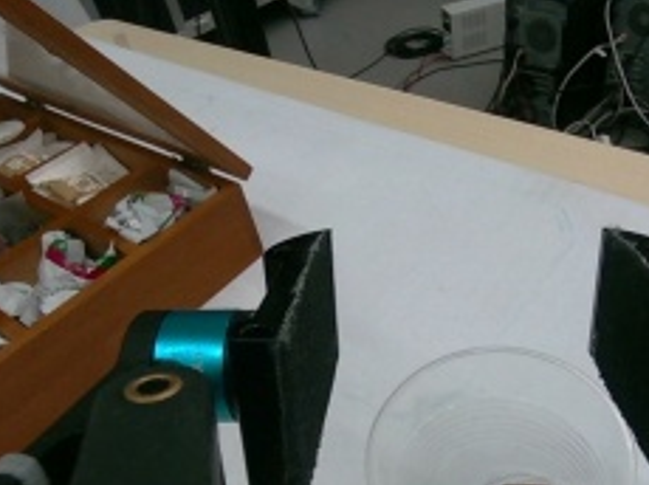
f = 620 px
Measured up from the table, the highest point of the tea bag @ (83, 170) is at 5.0 centimetres.
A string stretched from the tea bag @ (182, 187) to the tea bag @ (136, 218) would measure 3.4 centimetres.
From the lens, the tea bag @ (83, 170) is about 37.1 centimetres away.
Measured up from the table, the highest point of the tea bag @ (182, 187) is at 4.8 centimetres.
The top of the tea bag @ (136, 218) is 5.3 centimetres above the table.
